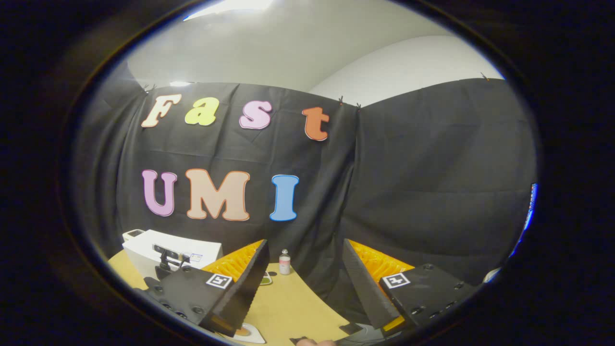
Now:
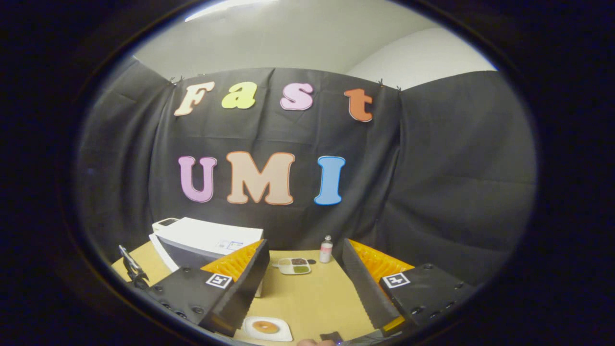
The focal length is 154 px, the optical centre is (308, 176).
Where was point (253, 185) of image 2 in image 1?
[211, 202]
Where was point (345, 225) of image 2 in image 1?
[301, 239]
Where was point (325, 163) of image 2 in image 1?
[280, 182]
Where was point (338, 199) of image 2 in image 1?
[293, 215]
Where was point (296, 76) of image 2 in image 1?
[258, 93]
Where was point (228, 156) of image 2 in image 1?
[187, 173]
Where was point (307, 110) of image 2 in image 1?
[264, 129]
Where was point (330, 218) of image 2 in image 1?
[286, 233]
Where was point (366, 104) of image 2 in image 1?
[322, 122]
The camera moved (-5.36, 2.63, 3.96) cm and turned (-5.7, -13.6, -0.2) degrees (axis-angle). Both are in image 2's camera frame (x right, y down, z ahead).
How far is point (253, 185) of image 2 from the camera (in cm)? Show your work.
Match in image 1: (211, 202)
Lens distortion: too large to triangulate
Estimated depth ≈ 79.3 cm
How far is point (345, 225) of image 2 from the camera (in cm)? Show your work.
Match in image 1: (301, 239)
Lens distortion: too large to triangulate
Estimated depth ≈ 90.1 cm
